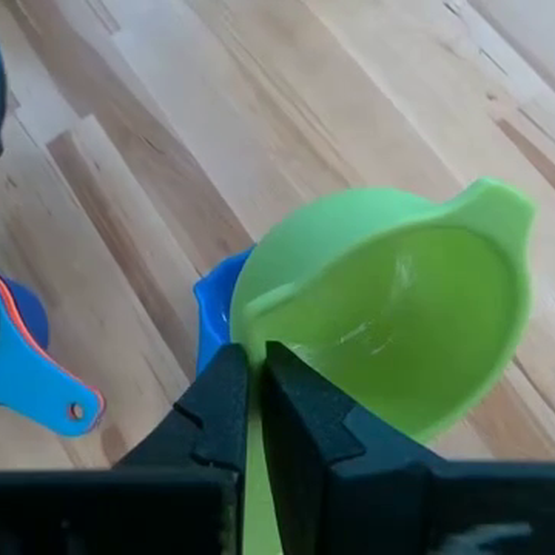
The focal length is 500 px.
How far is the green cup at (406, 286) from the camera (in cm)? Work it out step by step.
True size ≈ 6.6 cm
Endpoints: (274, 228), (519, 337)
Size in pixels = √((519 - 274)² + (337 - 228)²) = 268 px
Distance from the camera = focal length × true size / size in pixels = 500 × 6.6 / 268 = 12.3 cm
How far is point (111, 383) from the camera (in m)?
0.341
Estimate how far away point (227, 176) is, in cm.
35.7
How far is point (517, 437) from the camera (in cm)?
29.8
